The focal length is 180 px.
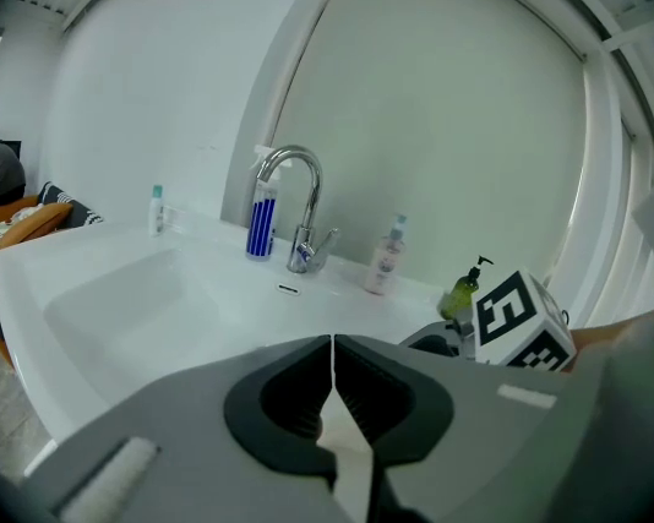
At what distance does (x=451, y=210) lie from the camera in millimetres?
593

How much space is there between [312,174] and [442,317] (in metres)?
0.481

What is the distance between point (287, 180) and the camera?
586 millimetres

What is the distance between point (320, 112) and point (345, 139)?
5.15 inches

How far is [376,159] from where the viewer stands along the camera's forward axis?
0.553 meters

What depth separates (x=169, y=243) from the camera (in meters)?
0.374

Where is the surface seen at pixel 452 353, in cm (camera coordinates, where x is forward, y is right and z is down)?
(16.2, 13.0, 9.9)

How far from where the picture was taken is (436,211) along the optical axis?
1.966 feet

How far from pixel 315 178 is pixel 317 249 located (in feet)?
0.471

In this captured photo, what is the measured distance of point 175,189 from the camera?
457mm

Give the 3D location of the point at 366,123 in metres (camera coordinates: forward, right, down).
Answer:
(0.512, 0.131, -0.461)

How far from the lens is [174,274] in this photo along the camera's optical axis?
0.367 metres

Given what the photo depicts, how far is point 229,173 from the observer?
44.8 centimetres

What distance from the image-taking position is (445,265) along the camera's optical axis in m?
0.671

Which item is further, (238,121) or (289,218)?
(289,218)

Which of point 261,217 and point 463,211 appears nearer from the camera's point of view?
point 261,217

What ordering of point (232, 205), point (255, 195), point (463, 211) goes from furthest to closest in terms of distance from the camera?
point (463, 211)
point (232, 205)
point (255, 195)

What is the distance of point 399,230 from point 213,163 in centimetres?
52.3

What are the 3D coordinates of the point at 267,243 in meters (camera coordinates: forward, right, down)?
(0.403, -0.133, -0.040)

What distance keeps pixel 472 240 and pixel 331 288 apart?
633 millimetres

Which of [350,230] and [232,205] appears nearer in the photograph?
[232,205]

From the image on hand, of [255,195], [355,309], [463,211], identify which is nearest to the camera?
[255,195]

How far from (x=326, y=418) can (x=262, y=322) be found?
0.778 feet
